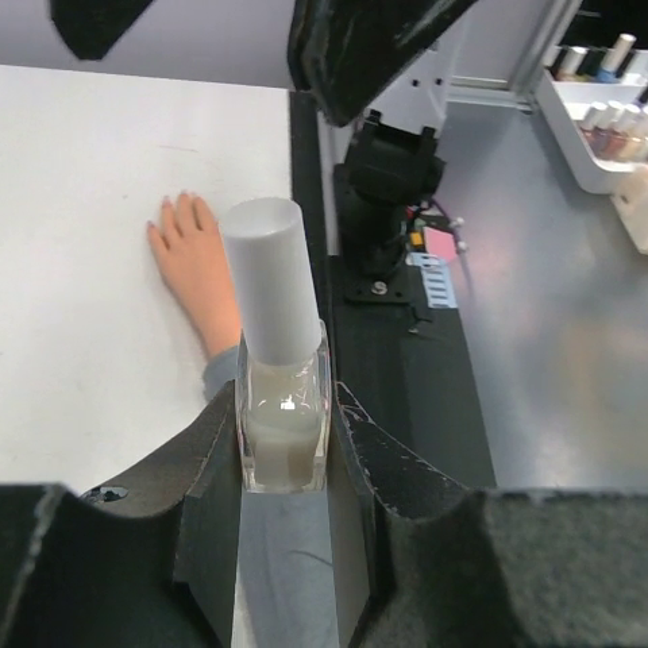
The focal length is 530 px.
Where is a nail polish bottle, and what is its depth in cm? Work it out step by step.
Location: (284, 361)
Opposite edges: (239, 349), (326, 341)
Apparent span = √((326 - 239)² + (349 - 341)²) = 87 px
Actual span ≈ 2.0 cm
Distance from the camera = focal length · actual span / apparent span = 530 · 2.0 / 87 = 12.2 cm
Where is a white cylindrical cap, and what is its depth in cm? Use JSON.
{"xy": [263, 230], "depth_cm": 9.6}
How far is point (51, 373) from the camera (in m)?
0.453
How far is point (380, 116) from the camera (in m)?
0.438
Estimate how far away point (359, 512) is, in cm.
7.3
